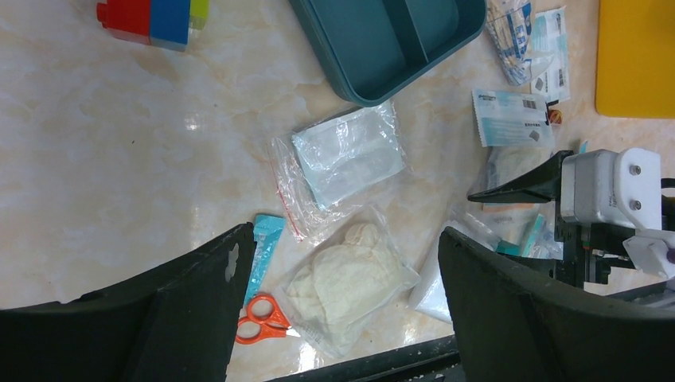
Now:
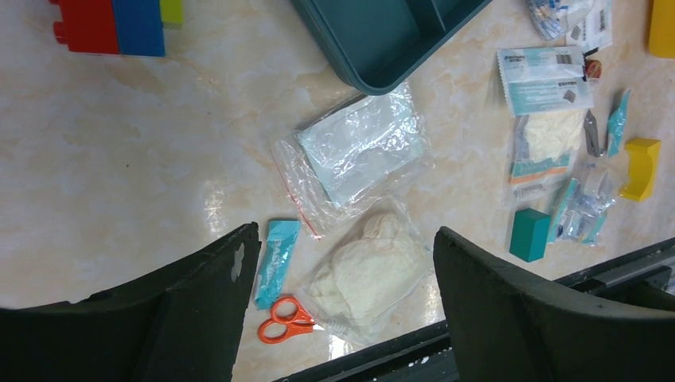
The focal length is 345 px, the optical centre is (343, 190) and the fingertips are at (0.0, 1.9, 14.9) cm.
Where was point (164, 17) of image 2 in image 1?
[192, 11]
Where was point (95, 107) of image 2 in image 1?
[114, 84]
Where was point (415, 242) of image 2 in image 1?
[393, 254]
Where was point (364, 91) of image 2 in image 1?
[356, 102]
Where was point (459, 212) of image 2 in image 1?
[434, 234]
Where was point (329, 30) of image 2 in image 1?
[330, 44]
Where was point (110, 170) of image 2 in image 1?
[115, 144]
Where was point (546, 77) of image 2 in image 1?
[514, 117]
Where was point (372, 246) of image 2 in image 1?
[352, 252]
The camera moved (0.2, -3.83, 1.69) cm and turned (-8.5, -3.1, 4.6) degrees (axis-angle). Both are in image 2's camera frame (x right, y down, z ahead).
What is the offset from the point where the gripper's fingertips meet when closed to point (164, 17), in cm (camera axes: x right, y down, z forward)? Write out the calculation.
Match in image 1: (192, 11)
Lens distortion: small
Without the rotation = (192, 11) rotated by (8.5, 3.1, -4.6) degrees = (184, -41)
Parallax in y = -41 - 17 = -58 px
Pixels from centre = -41 - 190 = -231 px
Depth = (focal length · move down - pixels from centre · move ahead) / parallax = (345 · (-3.83) - (-231) · 1.69) / (-58) = (-1321.35 - (-390.39)) / (-58) = -930.96 / (-58) = 16.1 cm
Right of the camera ≈ -8.5 cm
Down from the camera ≈ -8.3 cm
From the fingertips = (right, down, depth) - fingertips = (-8.5, -8.3, 16.1) - (0.0, 1.9, 14.9) = (-8.5, -10.2, 1.2) cm
Between the fingers? no
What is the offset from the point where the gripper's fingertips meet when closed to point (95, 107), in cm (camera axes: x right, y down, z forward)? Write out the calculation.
Match in image 1: (114, 84)
Lens distortion: small
Without the rotation = (114, 84) rotated by (8.5, 3.1, -4.6) degrees = (119, 49)
Parallax in y = 49 - 107 = -58 px
Pixels from centre = 49 - 190 = -141 px
Depth = (focal length · move down - pixels from centre · move ahead) / parallax = (345 · (-3.83) - (-141) · 1.69) / (-58) = (-1321.35 - (-238.29)) / (-58) = -1083.06 / (-58) = 18.7 cm
Right of the camera ≈ -13.6 cm
Down from the camera ≈ -4.6 cm
From the fingertips = (right, down, depth) - fingertips = (-13.6, -4.6, 18.7) - (0.0, 1.9, 14.9) = (-13.6, -6.5, 3.8) cm
Between the fingers? no
